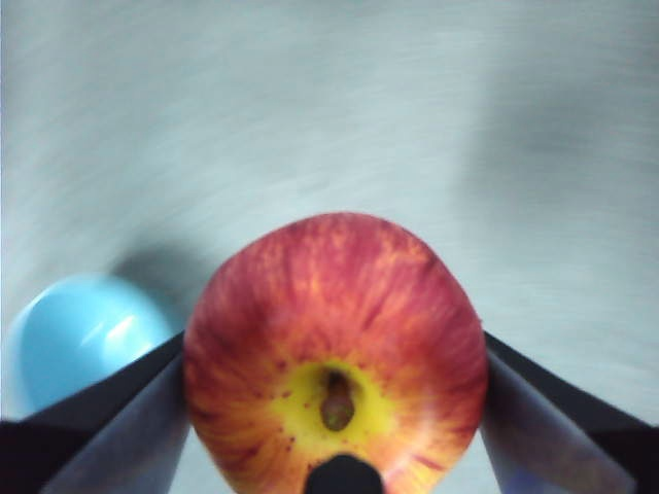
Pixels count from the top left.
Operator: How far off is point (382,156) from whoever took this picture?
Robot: It's 300 millimetres away.
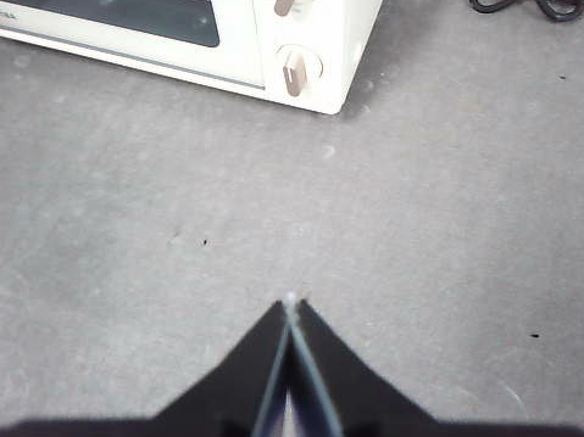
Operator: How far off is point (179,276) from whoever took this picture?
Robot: It's 420 millimetres away.
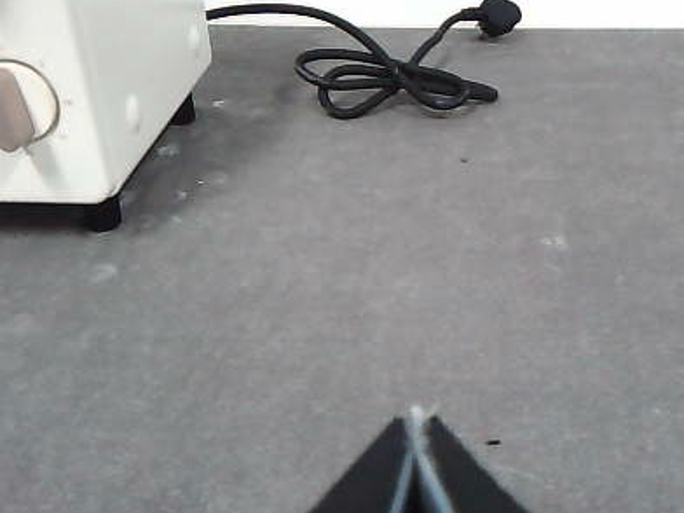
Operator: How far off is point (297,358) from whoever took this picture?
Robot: It's 333 millimetres away.
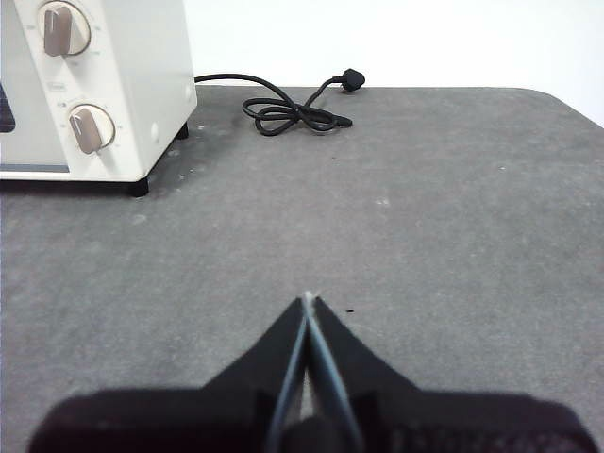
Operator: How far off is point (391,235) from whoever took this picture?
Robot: It's 369 millimetres away.
